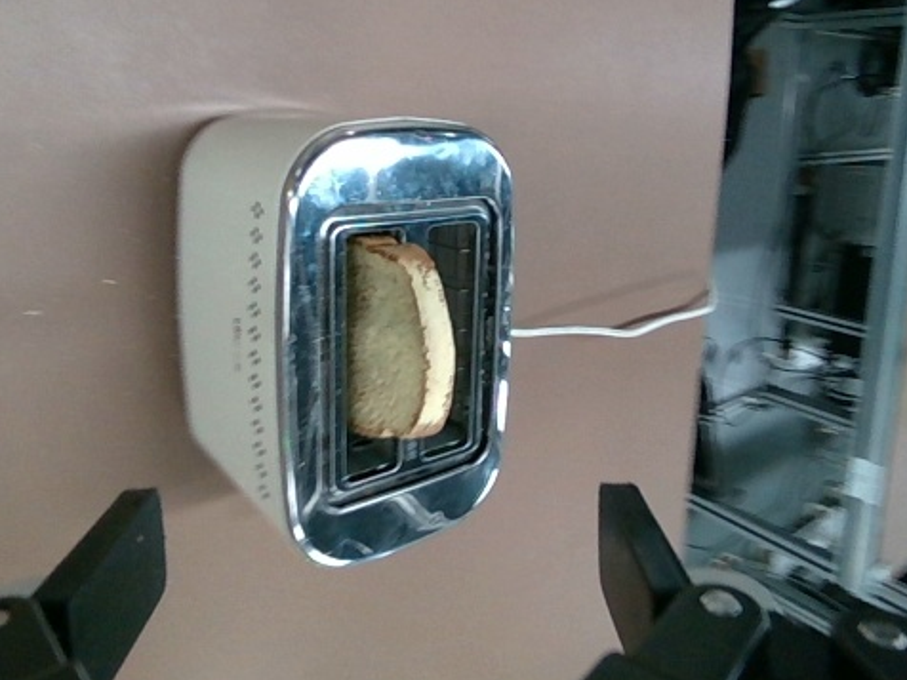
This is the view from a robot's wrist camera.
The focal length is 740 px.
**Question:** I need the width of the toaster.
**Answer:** 8.4in

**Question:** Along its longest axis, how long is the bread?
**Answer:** 4.0in

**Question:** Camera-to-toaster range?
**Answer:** 14.2in

